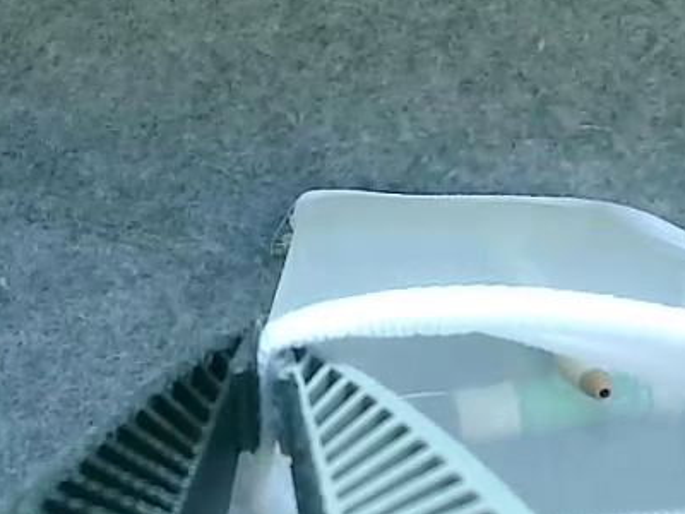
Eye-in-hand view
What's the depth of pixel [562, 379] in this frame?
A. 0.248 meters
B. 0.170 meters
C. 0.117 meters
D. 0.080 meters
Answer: A. 0.248 meters
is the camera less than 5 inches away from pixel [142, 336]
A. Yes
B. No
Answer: B. No
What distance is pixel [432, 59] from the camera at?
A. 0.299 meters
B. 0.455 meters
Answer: A. 0.299 meters
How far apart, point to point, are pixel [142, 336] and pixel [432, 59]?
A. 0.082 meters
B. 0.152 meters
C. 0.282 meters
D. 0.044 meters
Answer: B. 0.152 meters
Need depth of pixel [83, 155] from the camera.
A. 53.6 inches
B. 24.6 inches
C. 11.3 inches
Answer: C. 11.3 inches
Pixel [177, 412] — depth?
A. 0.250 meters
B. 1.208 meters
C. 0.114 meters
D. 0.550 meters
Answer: C. 0.114 meters
